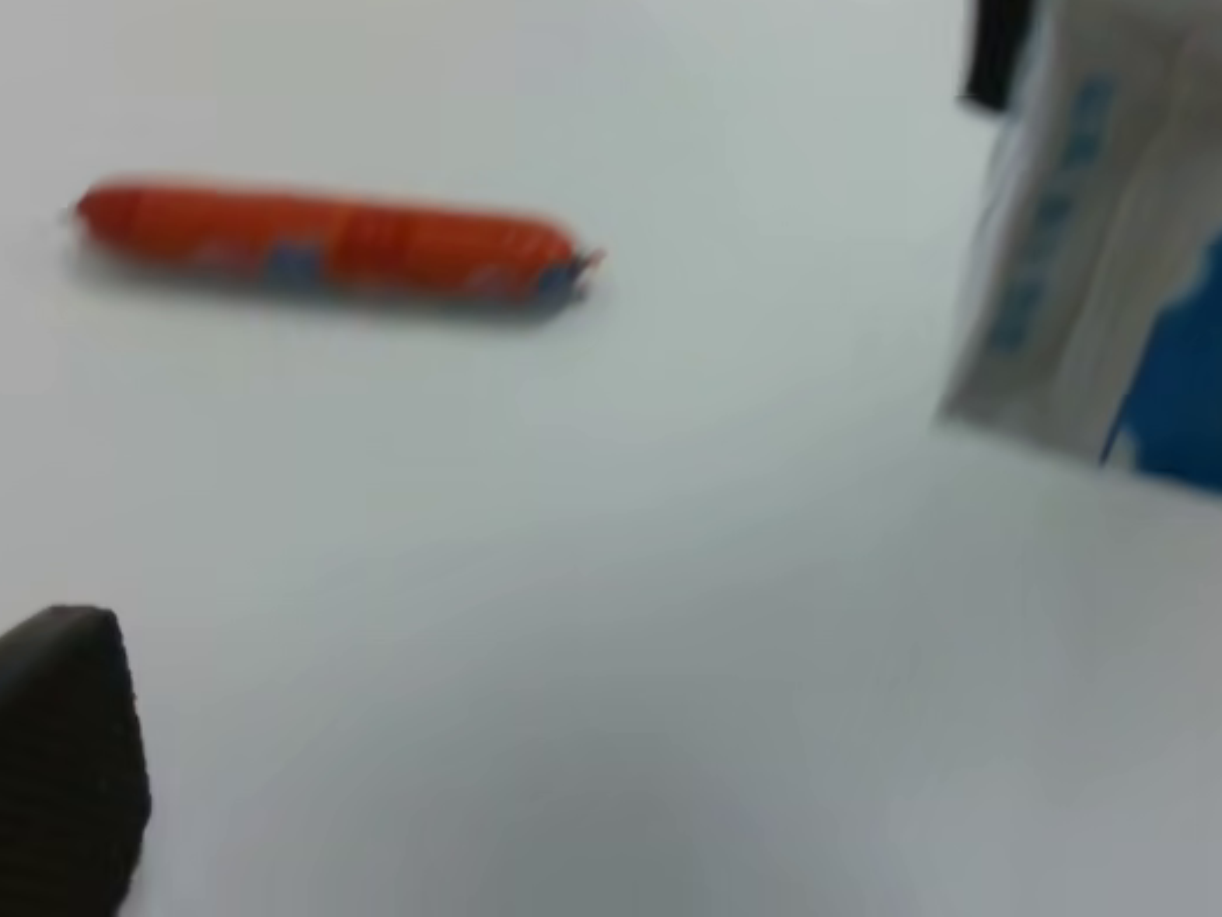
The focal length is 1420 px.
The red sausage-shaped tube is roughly 2.9 cm across.
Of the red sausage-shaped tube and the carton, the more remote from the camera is the red sausage-shaped tube.
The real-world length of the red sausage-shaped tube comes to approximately 16.6 cm.
